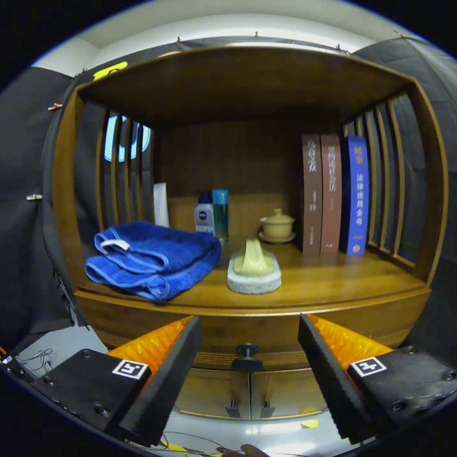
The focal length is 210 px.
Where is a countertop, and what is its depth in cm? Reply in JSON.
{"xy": [340, 279], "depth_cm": 27.9}
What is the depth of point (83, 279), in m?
0.24
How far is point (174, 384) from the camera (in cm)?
7.0
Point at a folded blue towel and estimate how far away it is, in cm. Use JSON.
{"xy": [153, 259], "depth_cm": 25.8}
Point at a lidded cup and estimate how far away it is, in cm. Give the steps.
Location: (277, 226)
Edge pixels: (261, 225), (292, 225)
Apparent size = 292 − 261 = 31 px
Actual size ≈ 7.2 cm
Depth = focal length × actual size / apparent size = 210 × 7.2 / 31 = 48.8 cm
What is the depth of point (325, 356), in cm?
8.2
